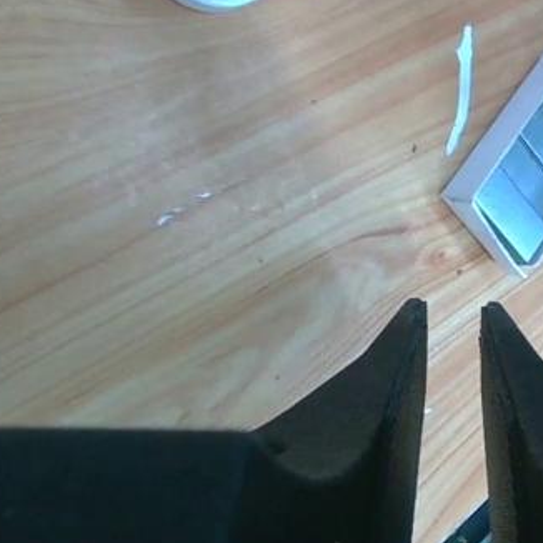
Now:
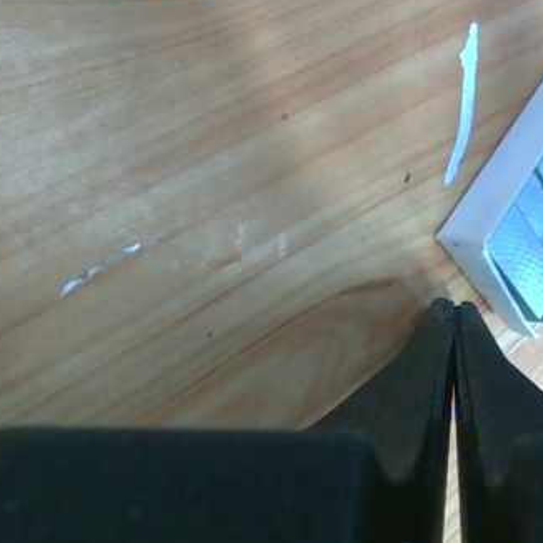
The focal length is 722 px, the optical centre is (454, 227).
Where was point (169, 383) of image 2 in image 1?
[232, 294]
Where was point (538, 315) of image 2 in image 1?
[526, 259]
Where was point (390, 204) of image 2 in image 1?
[400, 168]
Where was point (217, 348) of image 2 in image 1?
[267, 271]
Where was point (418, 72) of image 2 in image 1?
[421, 66]
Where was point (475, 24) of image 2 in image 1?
[469, 26]
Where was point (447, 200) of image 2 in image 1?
[448, 167]
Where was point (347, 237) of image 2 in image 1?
[365, 193]
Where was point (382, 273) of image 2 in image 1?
[395, 223]
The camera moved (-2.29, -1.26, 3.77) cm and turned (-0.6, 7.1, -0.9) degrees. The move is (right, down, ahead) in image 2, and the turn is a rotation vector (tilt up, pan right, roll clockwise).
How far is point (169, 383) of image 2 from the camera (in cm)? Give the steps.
In image 1: (232, 294)
Lens distortion: small
With the camera's turn undone = (232, 294) rotated by (0.6, -7.1, 0.9) degrees = (129, 285)
Parallax in y = 285 − 383 = -98 px
Pixels from centre = 285 − 227 = 58 px
Depth = (focal length × move down − pixels from centre × move ahead) ÷ parallax = (722 × (-1.26) − 58 × 3.77) ÷ (-98) = (-909.72 − 218.66) ÷ (-98) = -1128.38 ÷ (-98) = 11.5 cm
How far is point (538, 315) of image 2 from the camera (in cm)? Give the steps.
In image 1: (526, 259)
Lens distortion: small
With the camera's turn undone = (526, 259) rotated by (0.6, -7.1, 0.9) degrees = (436, 252)
Parallax in x = 436 − 538 = -102 px
Pixels from centre = 436 − 454 = -18 px
Depth = (focal length × move right − pixels from centre × move ahead) ÷ parallax = (722 × (-2.29) − (-18) × 3.77) ÷ (-102) = (-1653.38 − (-67.86)) ÷ (-102) = -1585.52 ÷ (-102) = 15.5 cm
